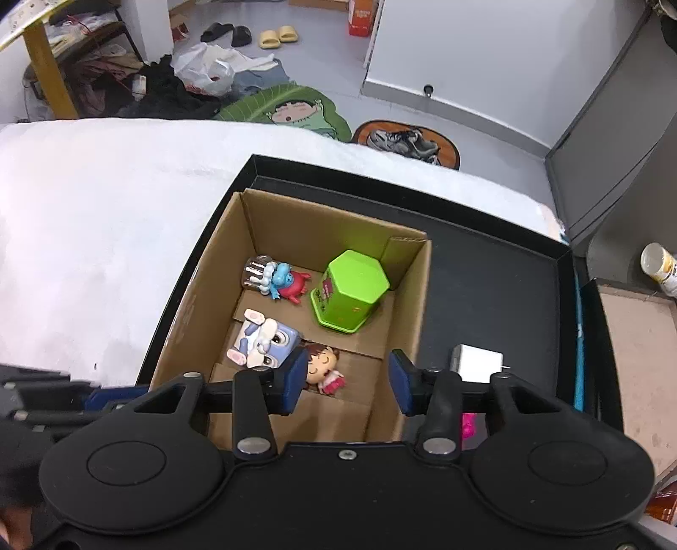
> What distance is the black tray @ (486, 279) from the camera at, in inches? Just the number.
13.2
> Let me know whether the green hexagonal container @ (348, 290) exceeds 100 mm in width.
no
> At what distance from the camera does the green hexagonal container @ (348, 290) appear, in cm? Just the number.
24.1
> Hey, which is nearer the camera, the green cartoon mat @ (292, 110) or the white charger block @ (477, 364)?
white charger block
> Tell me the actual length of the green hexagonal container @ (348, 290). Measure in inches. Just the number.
2.8
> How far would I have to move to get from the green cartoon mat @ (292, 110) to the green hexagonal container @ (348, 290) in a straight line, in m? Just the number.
1.111
